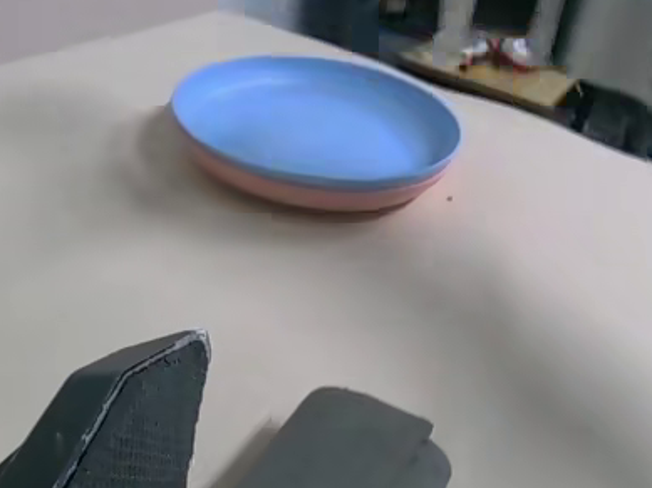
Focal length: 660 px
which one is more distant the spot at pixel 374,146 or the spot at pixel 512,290 The more distant is the spot at pixel 374,146.
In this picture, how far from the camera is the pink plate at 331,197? I'd say 39.1 cm.
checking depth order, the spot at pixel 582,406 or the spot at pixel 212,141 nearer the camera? The spot at pixel 582,406 is closer to the camera.
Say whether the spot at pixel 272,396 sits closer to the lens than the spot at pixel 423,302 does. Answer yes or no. Yes.
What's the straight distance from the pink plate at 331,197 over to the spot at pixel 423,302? I get 8.6 cm.
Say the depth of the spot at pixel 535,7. It's about 26.5 cm away.
